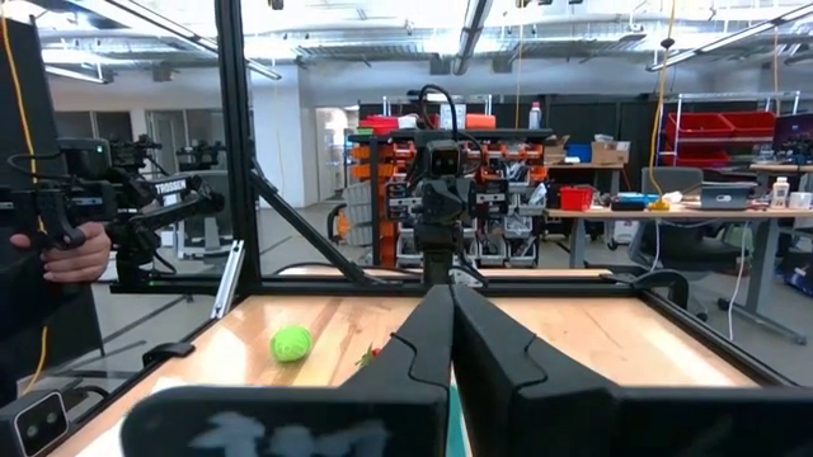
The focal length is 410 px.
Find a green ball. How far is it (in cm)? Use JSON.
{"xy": [292, 342], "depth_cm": 52.8}
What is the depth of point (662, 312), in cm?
67.9
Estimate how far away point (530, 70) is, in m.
4.816
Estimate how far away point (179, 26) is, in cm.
446.2
